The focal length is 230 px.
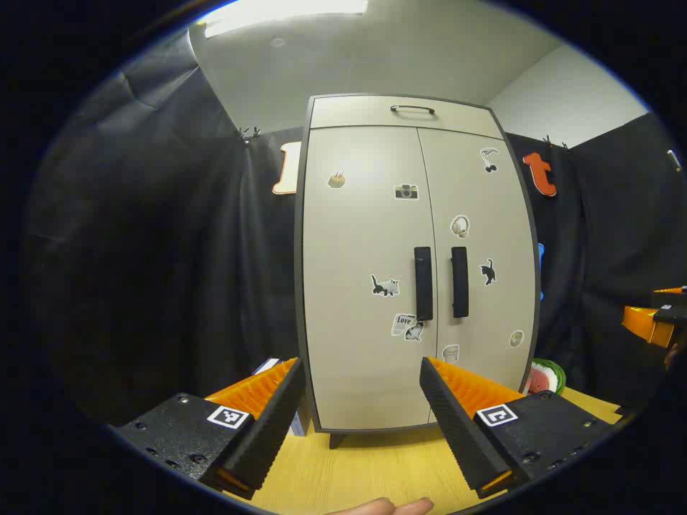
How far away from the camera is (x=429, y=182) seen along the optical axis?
0.411 metres

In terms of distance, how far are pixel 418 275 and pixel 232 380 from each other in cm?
79.8

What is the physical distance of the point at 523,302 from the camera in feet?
1.189

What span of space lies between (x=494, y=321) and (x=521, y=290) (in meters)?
0.098

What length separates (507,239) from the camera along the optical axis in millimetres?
383

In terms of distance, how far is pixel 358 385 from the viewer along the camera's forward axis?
379mm

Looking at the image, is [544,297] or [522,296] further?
[544,297]

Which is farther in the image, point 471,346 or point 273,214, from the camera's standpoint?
point 273,214

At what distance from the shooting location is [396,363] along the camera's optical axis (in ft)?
1.243

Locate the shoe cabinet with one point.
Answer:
[415, 265]

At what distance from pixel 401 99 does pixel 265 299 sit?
0.910 m

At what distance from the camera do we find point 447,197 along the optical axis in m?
0.404

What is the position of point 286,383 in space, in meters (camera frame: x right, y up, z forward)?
(-0.034, -0.081, 0.110)

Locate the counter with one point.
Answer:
(362, 472)

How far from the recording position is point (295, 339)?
856 mm

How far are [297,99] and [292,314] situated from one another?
1.540m

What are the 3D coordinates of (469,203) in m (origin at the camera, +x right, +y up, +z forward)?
(0.252, 0.126, 0.399)

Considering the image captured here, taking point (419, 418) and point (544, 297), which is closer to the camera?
point (419, 418)

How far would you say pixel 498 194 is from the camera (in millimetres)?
396
